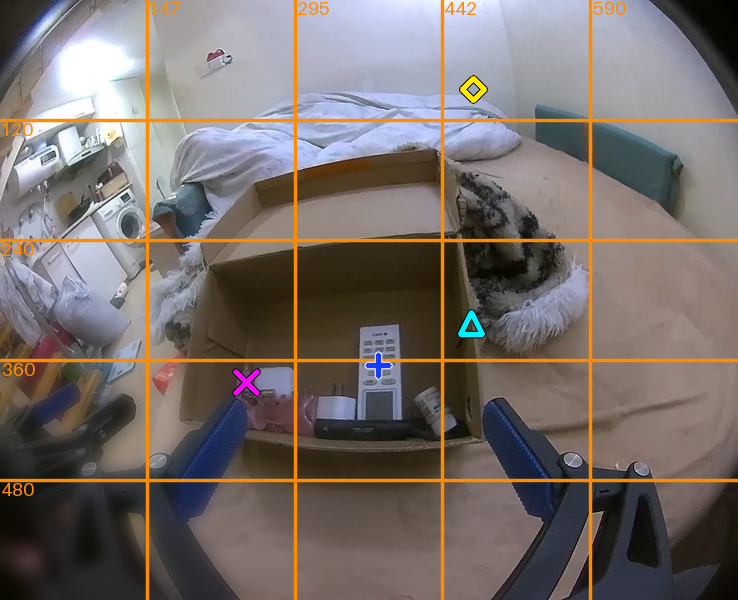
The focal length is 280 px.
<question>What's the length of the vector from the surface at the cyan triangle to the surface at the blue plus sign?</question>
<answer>~112 millimetres</answer>
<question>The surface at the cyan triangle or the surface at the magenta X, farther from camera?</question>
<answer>The surface at the magenta X is deeper.</answer>
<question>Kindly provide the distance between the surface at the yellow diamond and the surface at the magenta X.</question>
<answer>About 1891 millimetres.</answer>
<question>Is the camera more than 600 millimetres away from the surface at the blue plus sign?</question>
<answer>no</answer>
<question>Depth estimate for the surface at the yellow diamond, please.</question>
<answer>Approximately 1206 millimetres.</answer>
